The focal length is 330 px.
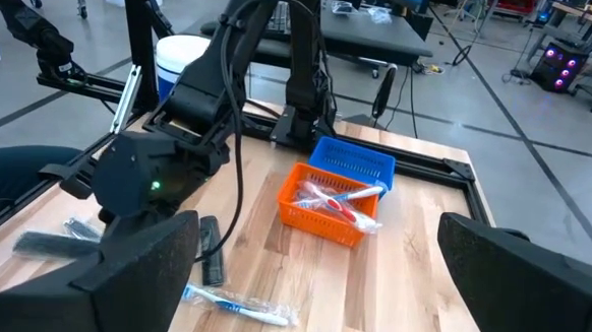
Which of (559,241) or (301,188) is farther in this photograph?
(559,241)

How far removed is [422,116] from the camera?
3.015 metres

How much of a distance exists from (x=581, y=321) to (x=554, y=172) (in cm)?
318.7

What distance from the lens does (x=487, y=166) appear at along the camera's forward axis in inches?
98.79

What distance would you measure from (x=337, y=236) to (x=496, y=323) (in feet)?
1.451

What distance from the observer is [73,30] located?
125.53 inches

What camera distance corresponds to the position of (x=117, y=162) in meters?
0.286

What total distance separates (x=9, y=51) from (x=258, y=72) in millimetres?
2043

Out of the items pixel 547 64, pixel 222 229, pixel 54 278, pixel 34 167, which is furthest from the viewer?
pixel 547 64

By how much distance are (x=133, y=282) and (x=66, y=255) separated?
46.5 centimetres

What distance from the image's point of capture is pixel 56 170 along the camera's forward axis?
0.547 metres

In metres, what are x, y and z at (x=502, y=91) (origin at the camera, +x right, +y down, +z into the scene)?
(2.399, -0.860, 3.873)

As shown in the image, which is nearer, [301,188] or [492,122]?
[301,188]

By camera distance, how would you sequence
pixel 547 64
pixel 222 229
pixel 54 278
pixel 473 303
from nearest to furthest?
pixel 54 278 → pixel 473 303 → pixel 222 229 → pixel 547 64

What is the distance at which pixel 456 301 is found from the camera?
18.98 inches

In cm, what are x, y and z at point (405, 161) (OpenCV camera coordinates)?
(24.3, -0.9, 74.4)

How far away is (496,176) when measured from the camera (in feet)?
7.912

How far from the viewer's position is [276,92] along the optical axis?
2783mm

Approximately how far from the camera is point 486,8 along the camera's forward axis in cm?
581.3

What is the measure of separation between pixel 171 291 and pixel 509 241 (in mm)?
88

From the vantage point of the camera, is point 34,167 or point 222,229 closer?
point 222,229

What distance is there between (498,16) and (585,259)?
5664mm

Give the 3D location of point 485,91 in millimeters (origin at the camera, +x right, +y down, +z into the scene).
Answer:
(2149, -841, 3785)
